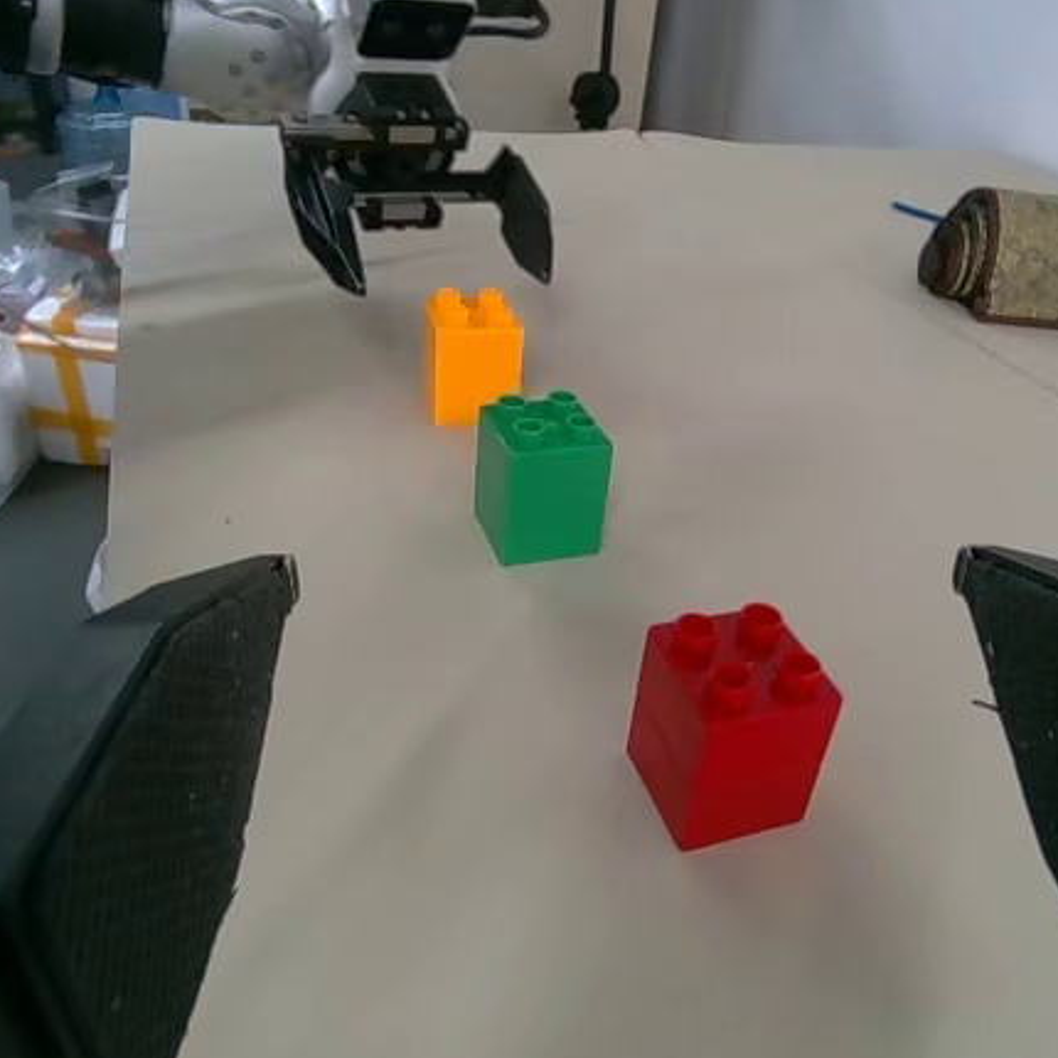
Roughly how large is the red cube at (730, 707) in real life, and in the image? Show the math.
Real size ~ 4.8 cm
Edges: (704, 614), (764, 830)
Apparent size = sqrt((764 - 704)**2 + (830 - 614)**2) = 224 px
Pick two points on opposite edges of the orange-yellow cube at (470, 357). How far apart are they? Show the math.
Real size ~ 3.4 cm
Edges: (426, 357), (522, 357)
Apparent size = 522 - 426 = 96 px
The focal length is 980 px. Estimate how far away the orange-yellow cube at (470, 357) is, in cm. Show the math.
Distance from the camera = focal length * real size / apparent size = 980 * 3.4 / 96 = 34.7 cm
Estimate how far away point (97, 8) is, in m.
0.362
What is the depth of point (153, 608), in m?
0.079
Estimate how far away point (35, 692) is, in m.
0.067
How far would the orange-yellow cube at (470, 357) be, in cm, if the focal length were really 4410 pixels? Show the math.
Distance from the camera = focal length * real size / apparent size = 4410 * 3.4 / 96 = 156.2 cm
